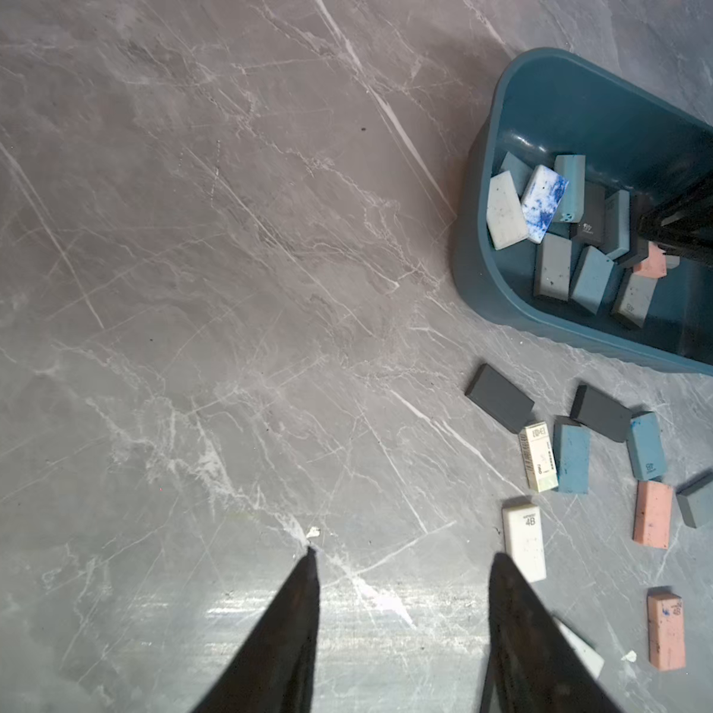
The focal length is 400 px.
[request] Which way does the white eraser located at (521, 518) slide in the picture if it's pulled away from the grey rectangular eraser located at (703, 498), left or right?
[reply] left
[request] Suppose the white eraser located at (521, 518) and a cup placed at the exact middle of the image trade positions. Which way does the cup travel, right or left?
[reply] right
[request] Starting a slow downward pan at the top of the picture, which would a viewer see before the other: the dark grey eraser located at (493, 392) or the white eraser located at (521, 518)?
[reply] the dark grey eraser
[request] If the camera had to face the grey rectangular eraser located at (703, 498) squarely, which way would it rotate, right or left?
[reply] right
